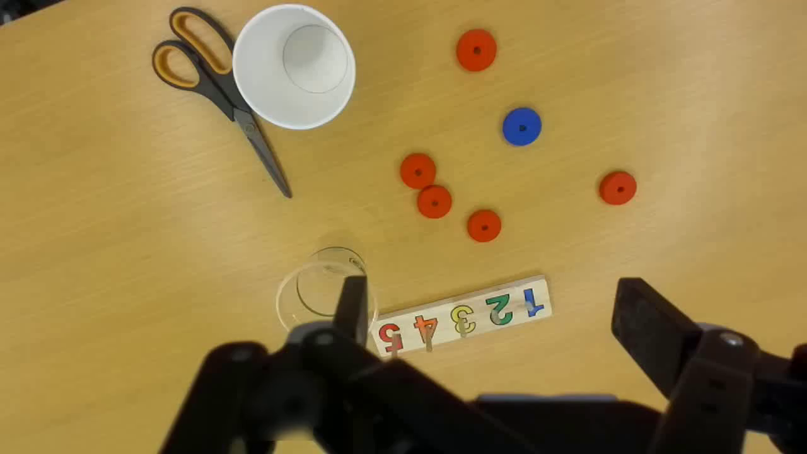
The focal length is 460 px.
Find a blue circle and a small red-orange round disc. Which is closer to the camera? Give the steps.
Blue circle: pixel (522, 120), depth: about 46.1 cm
Small red-orange round disc: pixel (483, 221), depth: about 50.8 cm
Compare the depths: 46.1 < 50.8
Closer to the camera: blue circle
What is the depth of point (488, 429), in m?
0.077
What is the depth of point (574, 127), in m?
0.472
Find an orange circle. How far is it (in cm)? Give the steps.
Pixel: (477, 43)
Opposite edges: (476, 29), (476, 70)
Span in pixels = 70 - 29 = 41 px
Actual span: about 3.6 cm
Distance from the camera = focal length * actual span / span in pixels = 460 * 3.6 / 41 = 40.4 cm
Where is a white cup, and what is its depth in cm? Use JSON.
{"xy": [292, 54], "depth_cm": 43.5}
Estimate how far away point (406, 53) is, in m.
0.440
